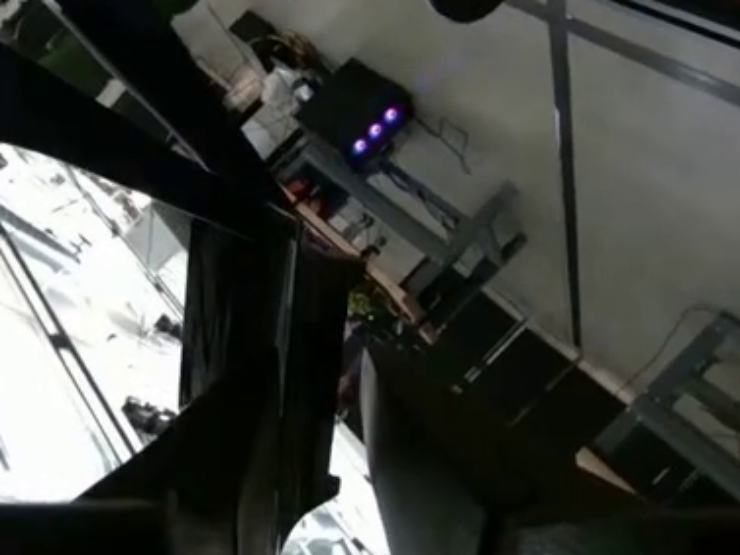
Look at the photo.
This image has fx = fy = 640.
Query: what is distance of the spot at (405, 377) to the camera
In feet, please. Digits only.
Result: 0.3
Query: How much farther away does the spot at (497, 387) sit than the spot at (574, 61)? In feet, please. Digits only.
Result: 7.7
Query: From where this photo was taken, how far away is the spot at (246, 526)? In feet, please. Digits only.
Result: 0.2
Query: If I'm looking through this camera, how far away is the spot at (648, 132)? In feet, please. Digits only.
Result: 7.4
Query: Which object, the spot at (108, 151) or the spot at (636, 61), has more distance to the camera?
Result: spot at (636, 61)
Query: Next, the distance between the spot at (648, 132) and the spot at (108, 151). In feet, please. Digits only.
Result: 7.8
